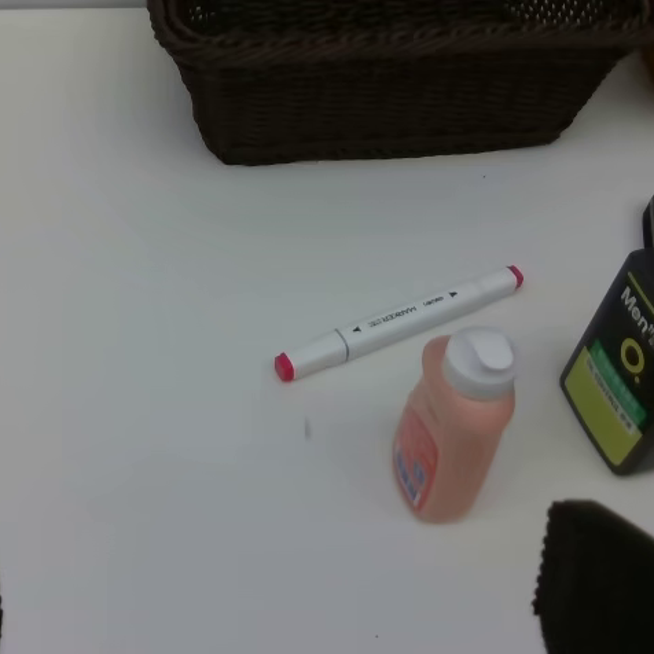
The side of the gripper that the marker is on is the right.
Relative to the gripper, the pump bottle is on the right.
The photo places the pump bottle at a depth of 15 in.
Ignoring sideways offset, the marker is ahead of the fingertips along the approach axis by 12 in.
